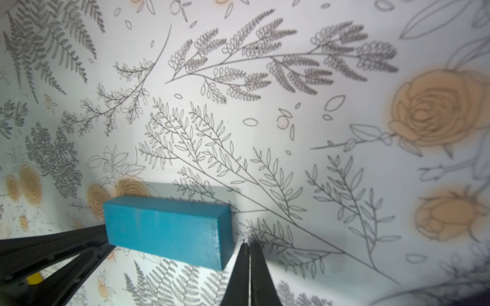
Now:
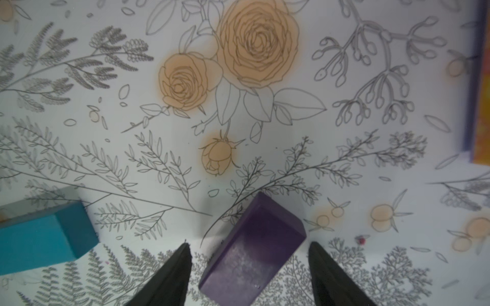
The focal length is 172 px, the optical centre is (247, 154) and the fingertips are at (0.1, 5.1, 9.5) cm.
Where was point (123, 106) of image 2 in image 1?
[326, 120]
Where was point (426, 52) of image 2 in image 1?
out of view
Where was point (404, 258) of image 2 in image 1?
out of view
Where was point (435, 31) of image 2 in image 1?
out of view
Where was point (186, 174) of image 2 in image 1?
[382, 222]
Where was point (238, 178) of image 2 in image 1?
[470, 255]
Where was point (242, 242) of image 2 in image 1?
out of view
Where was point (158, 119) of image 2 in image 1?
[370, 145]
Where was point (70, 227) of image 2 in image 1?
[223, 235]
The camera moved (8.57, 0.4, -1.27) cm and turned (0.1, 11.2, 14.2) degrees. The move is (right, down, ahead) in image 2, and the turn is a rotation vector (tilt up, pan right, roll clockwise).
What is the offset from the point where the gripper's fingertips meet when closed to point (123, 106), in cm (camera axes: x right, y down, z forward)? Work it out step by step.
Match in image 1: (326, 120)
Lens distortion: small
Corrected for the turn = (326, 120) rotated by (-0.1, -11.2, -14.2) degrees = (279, 109)
Shift in x = 279 - 123 = 156 px
Pixels from centre = 279 - 247 = 32 px
Depth = (focal length * move right - pixels from centre * move ahead) / shift = (172 * 8.57 - 32 * (-1.27)) / 156 = (1474.04 - (-40.64)) / 156 = 1514.68 / 156 = 9.7 cm
Right of the camera: about -7.0 cm
Down from the camera: about -2.5 cm
Offset = (right, down, depth) - fingertips = (-7.0, -2.5, 9.7) - (0.1, 5.1, 9.5) = (-7.1, -7.6, 0.2) cm
Between the fingers? no
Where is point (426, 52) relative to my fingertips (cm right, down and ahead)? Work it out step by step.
Match in image 1: out of view, so can't triangulate
Depth: about 7.8 cm
Right of the camera: about 8.2 cm
Down from the camera: about -4.3 cm
Offset = (right, down, depth) - fingertips = (8.2, -4.3, 7.8) - (0.1, 5.1, 9.5) = (8.1, -9.4, -1.7) cm
Between the fingers? no
